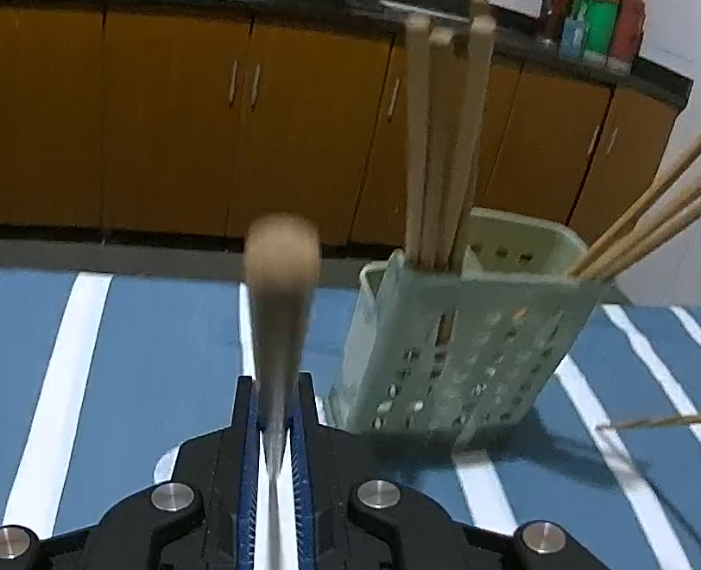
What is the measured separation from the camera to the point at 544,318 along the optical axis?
0.281 meters

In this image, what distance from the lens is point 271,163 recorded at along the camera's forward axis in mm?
1484

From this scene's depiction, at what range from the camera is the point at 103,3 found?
1.104 meters

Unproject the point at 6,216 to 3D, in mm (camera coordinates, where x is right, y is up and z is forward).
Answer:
(-1038, 202, 1368)

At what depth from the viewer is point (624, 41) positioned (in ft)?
5.894

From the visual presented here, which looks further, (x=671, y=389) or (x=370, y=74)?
(x=370, y=74)

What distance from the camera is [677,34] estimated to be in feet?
5.383

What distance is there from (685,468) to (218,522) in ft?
1.459

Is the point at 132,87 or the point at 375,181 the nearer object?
the point at 132,87

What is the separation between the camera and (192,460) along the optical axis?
0.088 metres

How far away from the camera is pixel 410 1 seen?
1.808 metres

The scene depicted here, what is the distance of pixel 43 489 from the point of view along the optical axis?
24.3 cm

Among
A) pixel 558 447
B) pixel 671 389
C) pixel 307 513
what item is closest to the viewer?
pixel 307 513

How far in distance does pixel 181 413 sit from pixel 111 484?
69 millimetres

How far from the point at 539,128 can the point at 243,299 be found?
1.467 m

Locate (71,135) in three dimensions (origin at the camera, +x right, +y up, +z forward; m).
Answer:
(-0.762, 0.413, 1.283)

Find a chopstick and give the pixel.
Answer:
(281, 294)

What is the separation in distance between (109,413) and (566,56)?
181.1cm
